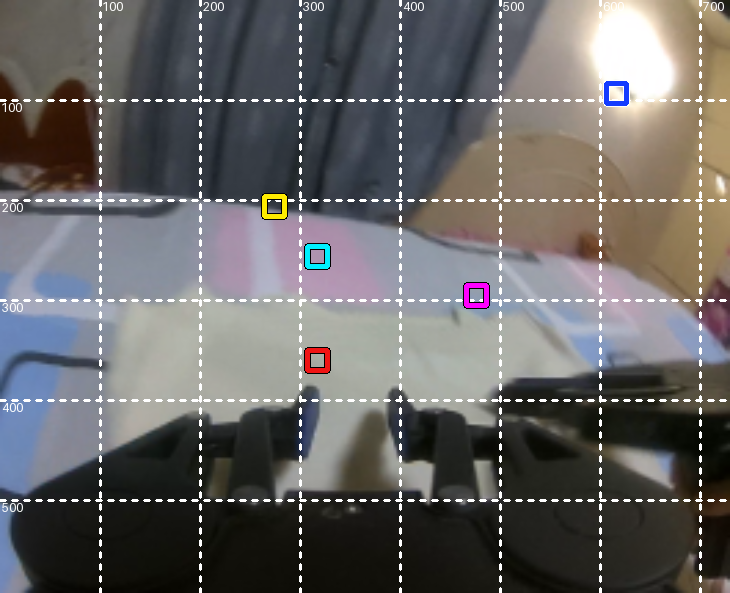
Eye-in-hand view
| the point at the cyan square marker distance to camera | 13.9 inches |
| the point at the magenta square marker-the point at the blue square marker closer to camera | The point at the magenta square marker |
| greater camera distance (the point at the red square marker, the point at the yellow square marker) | The point at the yellow square marker |
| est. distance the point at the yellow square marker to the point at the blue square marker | 72.9 inches |
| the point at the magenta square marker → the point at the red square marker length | 8.8 inches |
